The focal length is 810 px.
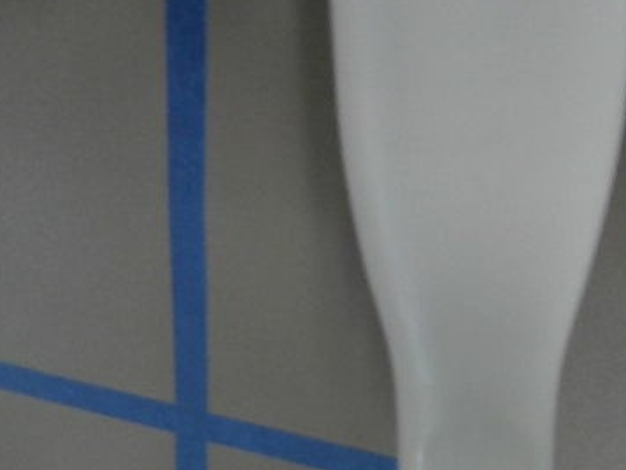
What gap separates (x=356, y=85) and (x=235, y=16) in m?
0.06

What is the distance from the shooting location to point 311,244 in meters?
0.20

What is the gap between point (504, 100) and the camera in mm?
132

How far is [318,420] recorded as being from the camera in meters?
0.22

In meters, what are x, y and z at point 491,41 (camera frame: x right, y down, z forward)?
(0.029, -0.031, 0.131)

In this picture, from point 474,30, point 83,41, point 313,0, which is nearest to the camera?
point 474,30

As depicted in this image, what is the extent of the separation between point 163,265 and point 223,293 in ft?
0.06

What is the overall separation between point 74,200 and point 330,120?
7.5cm

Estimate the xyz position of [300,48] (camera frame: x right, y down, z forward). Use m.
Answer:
(-0.002, -0.041, 0.183)

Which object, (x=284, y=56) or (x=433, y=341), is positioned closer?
(x=433, y=341)

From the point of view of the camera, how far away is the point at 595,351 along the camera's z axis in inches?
7.30

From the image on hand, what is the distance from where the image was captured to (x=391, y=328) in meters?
0.14

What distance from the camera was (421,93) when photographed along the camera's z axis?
13.5 cm

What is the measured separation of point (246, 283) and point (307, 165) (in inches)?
1.47

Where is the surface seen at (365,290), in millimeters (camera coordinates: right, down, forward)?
(13, 14, 200)

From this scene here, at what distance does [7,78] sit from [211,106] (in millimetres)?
55

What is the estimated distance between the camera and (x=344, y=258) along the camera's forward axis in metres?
0.20

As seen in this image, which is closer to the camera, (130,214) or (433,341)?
(433,341)

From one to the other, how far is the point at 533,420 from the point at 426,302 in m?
0.03

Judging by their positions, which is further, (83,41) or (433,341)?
(83,41)

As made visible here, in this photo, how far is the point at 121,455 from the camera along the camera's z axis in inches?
9.82

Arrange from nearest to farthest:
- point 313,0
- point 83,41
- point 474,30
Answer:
1. point 474,30
2. point 313,0
3. point 83,41

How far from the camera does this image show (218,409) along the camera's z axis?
0.23 m
